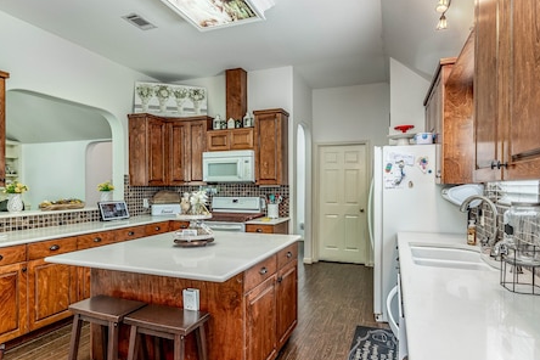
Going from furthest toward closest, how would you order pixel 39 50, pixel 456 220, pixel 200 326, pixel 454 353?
pixel 39 50 > pixel 456 220 > pixel 200 326 > pixel 454 353

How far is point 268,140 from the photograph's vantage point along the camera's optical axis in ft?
14.5

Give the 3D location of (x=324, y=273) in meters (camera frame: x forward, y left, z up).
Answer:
(4.82, -0.83, -1.42)

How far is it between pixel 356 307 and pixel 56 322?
2.97m

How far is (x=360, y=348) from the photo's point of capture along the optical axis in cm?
253

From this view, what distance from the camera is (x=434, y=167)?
294 cm

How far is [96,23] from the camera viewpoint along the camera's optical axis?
137 inches

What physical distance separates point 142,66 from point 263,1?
2462 mm

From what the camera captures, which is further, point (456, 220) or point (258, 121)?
point (258, 121)

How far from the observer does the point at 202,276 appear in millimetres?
1591

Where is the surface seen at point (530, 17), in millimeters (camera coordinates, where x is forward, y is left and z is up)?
(849, -702, 435)

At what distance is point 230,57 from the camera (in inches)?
172

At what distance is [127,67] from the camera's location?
15.5 ft

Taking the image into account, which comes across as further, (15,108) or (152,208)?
(15,108)

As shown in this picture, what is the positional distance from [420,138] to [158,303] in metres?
2.60

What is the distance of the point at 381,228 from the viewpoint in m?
3.09

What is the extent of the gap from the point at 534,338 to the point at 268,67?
445cm

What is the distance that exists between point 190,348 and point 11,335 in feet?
5.71

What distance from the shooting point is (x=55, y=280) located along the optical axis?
9.91ft

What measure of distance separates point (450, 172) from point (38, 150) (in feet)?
25.0

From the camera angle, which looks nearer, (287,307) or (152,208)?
(287,307)

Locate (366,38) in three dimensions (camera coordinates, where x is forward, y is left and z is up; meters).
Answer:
(3.76, -1.14, 1.64)

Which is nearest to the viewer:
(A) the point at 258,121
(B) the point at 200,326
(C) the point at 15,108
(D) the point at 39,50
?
(B) the point at 200,326
